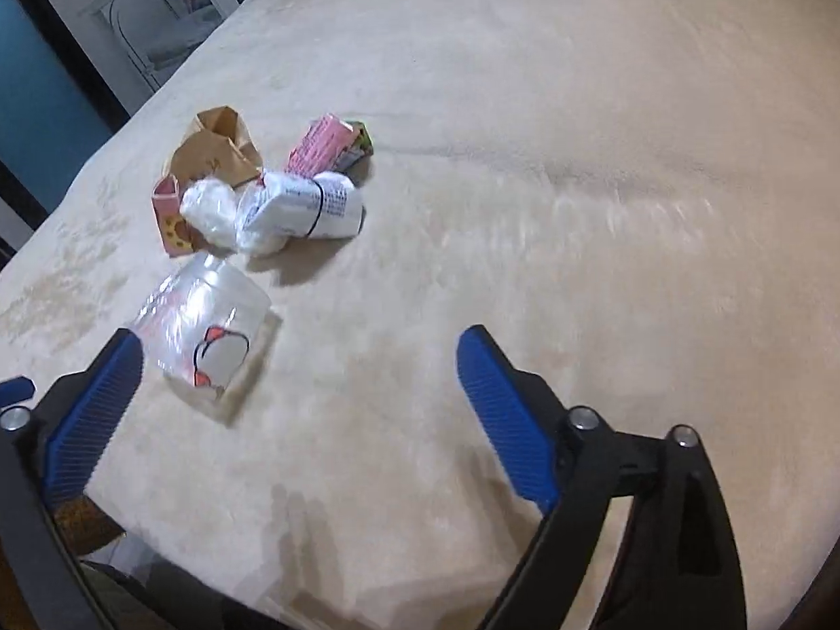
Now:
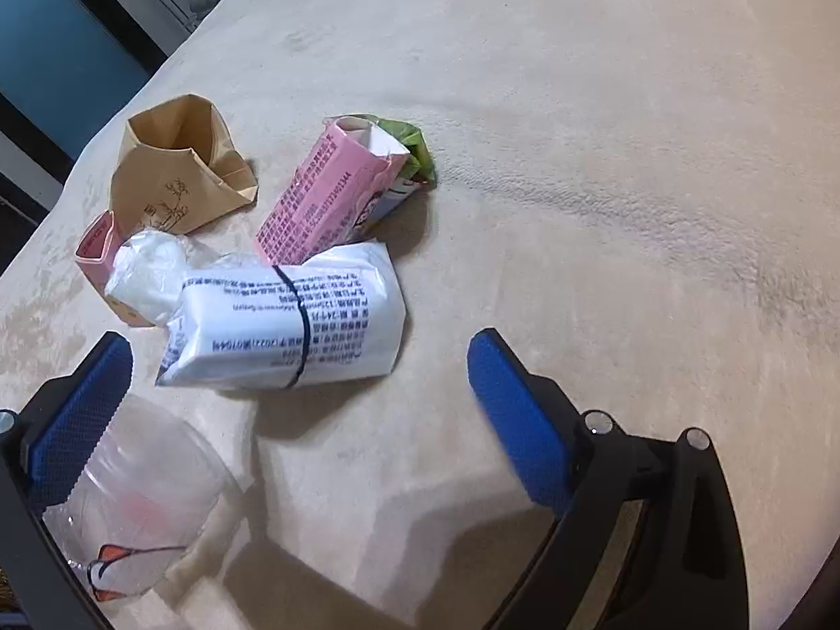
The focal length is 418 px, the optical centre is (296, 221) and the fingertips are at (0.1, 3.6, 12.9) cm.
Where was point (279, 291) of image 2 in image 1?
[307, 179]
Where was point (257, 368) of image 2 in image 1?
[301, 208]
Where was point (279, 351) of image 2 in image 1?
[311, 200]
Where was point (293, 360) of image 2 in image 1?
[316, 207]
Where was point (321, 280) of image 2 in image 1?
[324, 179]
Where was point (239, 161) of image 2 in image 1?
[253, 149]
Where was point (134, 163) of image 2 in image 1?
[191, 143]
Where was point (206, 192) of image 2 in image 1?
[234, 165]
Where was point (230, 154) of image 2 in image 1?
[248, 144]
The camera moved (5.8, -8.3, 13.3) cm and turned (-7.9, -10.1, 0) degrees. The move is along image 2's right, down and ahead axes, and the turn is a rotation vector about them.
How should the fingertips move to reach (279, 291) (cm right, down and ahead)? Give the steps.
Same point in image 1: (307, 179)
Lens distortion: small
Without the rotation = (307, 179) rotated by (7.9, 10.1, 0) degrees = (383, 118)
Shift in y = 118 - 291 = -173 px
Pixels from centre = 118 - 221 = -103 px
Depth = (focal length · move down - pixels from centre · move ahead) / shift = (418 · (-8.3) - (-103) · 13.3) / (-173) = (-3469.4 - (-1369.9)) / (-173) = -2099.5 / (-173) = 12.1 cm
Right of the camera = (x - centre x) · depth / focal length = (279 - 296) · 12.1 / 418 = -0.5 cm
Down from the camera = (y - centre y) · depth / focal length = (291 - 221) · 12.1 / 418 = 2.0 cm
From the fingertips = (right, down, depth) - fingertips = (-0.5, 2.0, 12.1) - (0.1, 3.6, 12.9) = (-0.6, -1.6, -0.8) cm
Between the fingers? maybe
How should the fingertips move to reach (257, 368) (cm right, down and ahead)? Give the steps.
Same point in image 1: (301, 208)
Lens distortion: small
Without the rotation = (301, 208) rotated by (7.9, 10.1, 0) degrees = (376, 149)
Shift in y = 149 - 368 = -219 px
Pixels from centre = 149 - 221 = -72 px
Depth = (focal length · move down - pixels from centre · move ahead) / shift = (418 · (-8.3) - (-72) · 13.3) / (-219) = (-3469.4 - (-957.6)) / (-219) = -2511.8 / (-219) = 11.5 cm
Right of the camera ≈ -1.1 cm
Down from the camera ≈ 4.3 cm
From the fingertips = (right, down, depth) - fingertips = (-1.1, 4.3, 11.5) - (0.1, 3.6, 12.9) = (-1.2, 0.7, -1.4) cm
Between the fingers? yes
